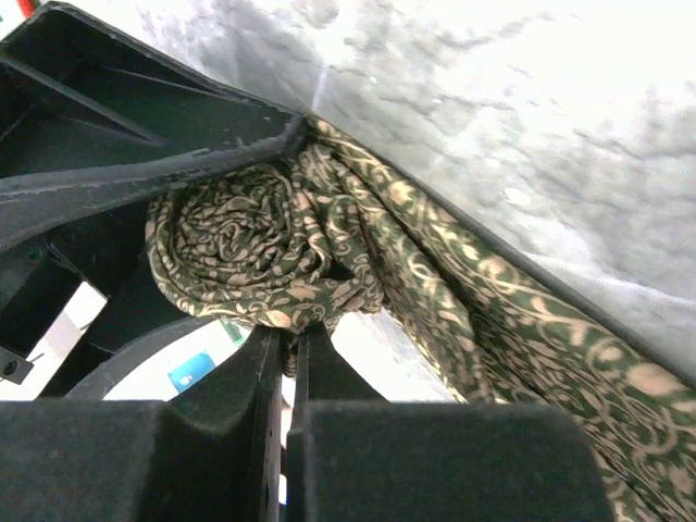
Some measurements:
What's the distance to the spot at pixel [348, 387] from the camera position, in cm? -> 8.4 centimeters
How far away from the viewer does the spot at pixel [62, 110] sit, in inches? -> 4.8 inches
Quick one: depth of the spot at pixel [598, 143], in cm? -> 6.5 centimeters
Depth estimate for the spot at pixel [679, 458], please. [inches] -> 3.2 inches
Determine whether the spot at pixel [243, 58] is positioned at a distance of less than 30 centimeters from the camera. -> yep
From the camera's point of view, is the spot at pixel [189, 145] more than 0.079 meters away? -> yep
